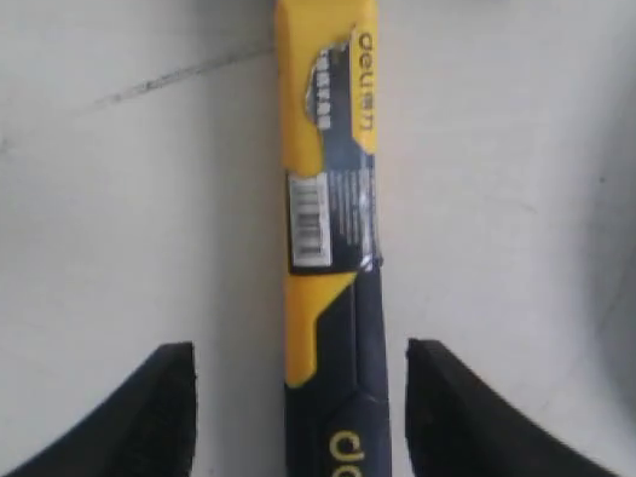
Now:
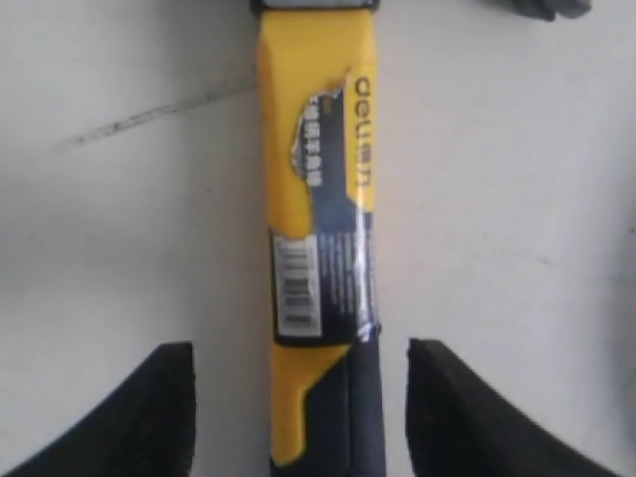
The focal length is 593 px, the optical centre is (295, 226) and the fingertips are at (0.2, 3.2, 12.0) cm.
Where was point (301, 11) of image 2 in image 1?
out of view
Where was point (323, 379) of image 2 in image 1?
[332, 305]
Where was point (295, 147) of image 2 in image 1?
[308, 94]
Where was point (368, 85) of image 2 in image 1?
[370, 40]
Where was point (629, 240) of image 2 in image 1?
[600, 188]
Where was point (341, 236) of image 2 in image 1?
[348, 174]
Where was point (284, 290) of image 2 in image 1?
[298, 224]
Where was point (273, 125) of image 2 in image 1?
[289, 76]
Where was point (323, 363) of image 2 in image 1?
[332, 290]
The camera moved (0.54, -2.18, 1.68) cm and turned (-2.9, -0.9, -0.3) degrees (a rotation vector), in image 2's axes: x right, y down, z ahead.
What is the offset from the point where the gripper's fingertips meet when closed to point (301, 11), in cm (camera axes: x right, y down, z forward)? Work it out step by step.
Match in image 1: out of view, so can't triangulate
Depth ≈ 11.7 cm
Right of the camera = (x − centre x) × depth ÷ focal length = (301 − 295) × 11.7 ÷ 593 = 0.1 cm
Down from the camera = (y − centre y) × depth ÷ focal length = (11 − 226) × 11.7 ÷ 593 = -4.2 cm
From the fingertips = (right, down, depth) − fingertips = (0.1, -4.2, 11.7) − (0.2, 3.2, 12.0) = (-0.1, -7.4, -0.3) cm
Would the fingertips close on that exact spot? no
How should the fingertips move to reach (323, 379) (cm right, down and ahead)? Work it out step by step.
Match in image 1: (332, 305)
Lens distortion: small
Without the rotation = (332, 305) rotated by (2.9, 0.9, 0.3) degrees = (341, 275)
Parallax in y = 275 − 379 = -104 px
Pixels from centre = 275 − 226 = 49 px
Depth = (focal length × move down − pixels from centre × move ahead) ÷ parallax = (593 × (-2.18) − 49 × 1.68) ÷ (-104) = (-1292.74 − 82.32) ÷ (-104) = -1375.06 ÷ (-104) = 13.2 cm
Right of the camera = (x − centre x) × depth ÷ focal length = (323 − 295) × 13.2 ÷ 593 = 0.6 cm
Down from the camera = (y − centre y) × depth ÷ focal length = (379 − 226) × 13.2 ÷ 593 = 3.4 cm
From the fingertips = (right, down, depth) − fingertips = (0.6, 3.4, 13.2) − (0.2, 3.2, 12.0) = (0.4, 0.2, 1.2) cm
Would the fingertips close on that exact spot? maybe
